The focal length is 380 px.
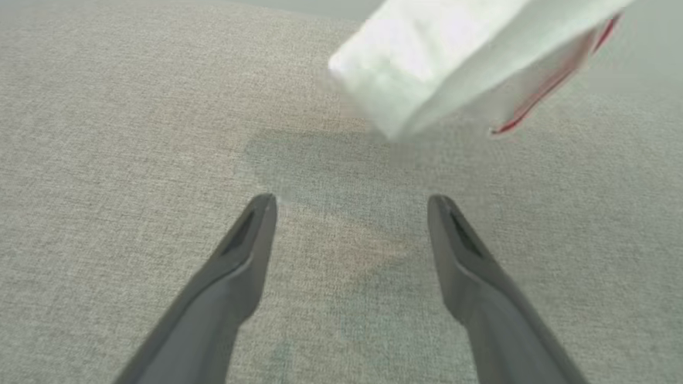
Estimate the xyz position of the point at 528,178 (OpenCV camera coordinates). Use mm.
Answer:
(114, -8, 226)

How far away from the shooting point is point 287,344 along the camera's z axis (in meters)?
0.148

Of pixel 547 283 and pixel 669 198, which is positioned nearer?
pixel 547 283

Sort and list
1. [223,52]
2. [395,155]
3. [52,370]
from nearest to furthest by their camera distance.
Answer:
[52,370], [395,155], [223,52]

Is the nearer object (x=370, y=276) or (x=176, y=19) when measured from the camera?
(x=370, y=276)

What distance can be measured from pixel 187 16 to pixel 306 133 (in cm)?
20.4

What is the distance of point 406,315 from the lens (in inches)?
6.36

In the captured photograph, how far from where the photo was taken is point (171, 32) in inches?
12.11

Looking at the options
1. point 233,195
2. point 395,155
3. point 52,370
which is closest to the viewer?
point 52,370

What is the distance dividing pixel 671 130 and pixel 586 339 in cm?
23.6

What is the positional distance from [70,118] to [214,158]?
0.093 metres

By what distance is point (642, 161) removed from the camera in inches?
9.92

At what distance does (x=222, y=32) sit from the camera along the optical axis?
319mm

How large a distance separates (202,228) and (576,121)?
273 mm

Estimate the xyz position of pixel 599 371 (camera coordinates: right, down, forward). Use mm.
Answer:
(108, 75, 154)

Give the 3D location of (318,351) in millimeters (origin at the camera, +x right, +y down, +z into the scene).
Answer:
(-9, 63, 148)

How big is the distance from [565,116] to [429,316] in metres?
0.210

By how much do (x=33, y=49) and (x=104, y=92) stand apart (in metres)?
0.093

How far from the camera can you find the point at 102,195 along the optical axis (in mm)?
182

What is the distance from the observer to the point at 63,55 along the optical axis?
266 millimetres

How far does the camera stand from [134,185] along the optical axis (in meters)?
0.188

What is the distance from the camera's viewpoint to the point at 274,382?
0.458 ft
